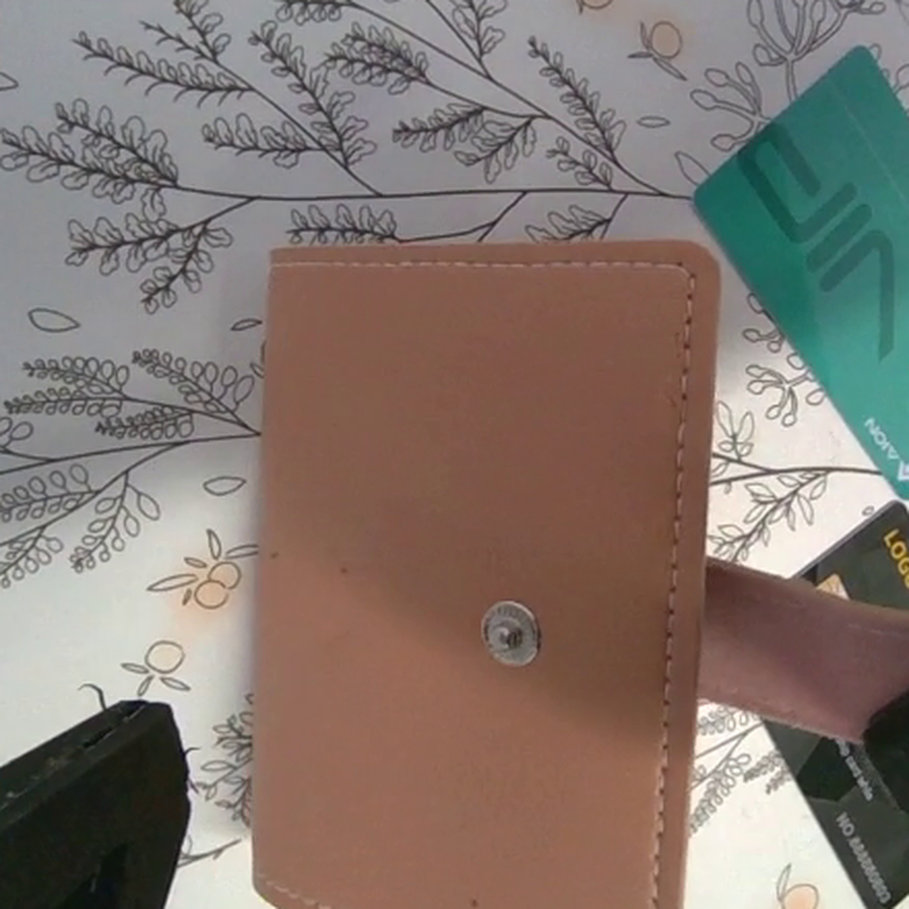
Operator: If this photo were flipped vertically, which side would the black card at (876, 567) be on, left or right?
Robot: Right
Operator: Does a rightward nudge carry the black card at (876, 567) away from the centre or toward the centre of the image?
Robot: Away from the centre
